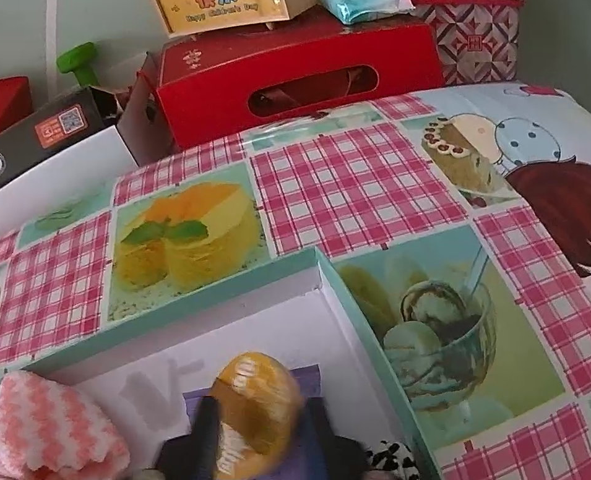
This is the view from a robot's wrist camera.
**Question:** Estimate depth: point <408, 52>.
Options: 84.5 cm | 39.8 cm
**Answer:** 39.8 cm

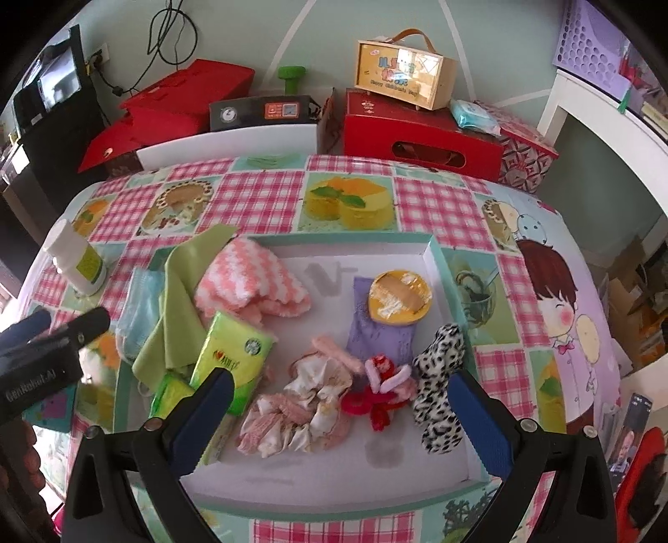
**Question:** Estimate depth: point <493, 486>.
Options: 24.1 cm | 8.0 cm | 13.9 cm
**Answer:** 13.9 cm

